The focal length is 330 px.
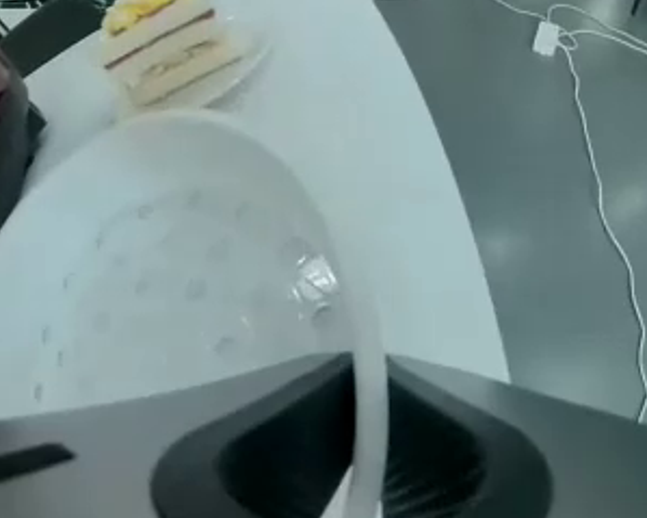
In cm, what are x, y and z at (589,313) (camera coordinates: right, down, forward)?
(65.9, 16.4, 67.1)

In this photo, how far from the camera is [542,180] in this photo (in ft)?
2.683

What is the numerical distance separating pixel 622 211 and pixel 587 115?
38.4cm

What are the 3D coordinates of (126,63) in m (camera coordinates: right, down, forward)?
(-0.137, -0.123, 0.181)

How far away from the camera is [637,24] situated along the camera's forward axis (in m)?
0.871

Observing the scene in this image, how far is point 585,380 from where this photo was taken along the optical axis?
630 millimetres

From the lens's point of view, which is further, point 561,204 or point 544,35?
point 544,35

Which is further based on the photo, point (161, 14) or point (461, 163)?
point (461, 163)

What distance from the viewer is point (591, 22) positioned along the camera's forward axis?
3.112 feet

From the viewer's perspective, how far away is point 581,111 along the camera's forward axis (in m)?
0.842

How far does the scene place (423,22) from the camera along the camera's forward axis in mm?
1200

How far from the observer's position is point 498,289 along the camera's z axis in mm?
766

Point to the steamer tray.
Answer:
[150,261]

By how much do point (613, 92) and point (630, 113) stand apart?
11.9 centimetres

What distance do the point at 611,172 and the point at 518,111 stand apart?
0.376 meters

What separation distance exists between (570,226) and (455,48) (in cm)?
87.2

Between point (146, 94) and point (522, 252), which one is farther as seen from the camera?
point (522, 252)

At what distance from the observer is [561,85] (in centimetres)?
89.7
